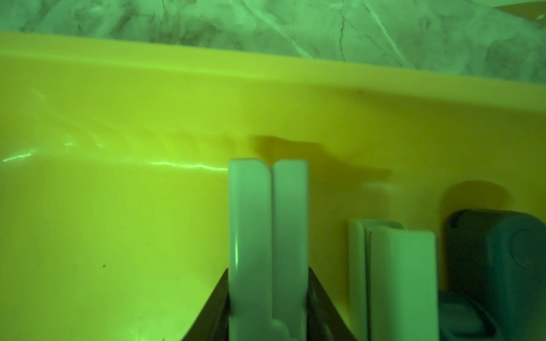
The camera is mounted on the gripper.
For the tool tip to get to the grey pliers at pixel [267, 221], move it 0.1 centimetres left, 4.0 centimetres up and 0.8 centimetres back.
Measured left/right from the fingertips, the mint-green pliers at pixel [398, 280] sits 5.4 centimetres right.
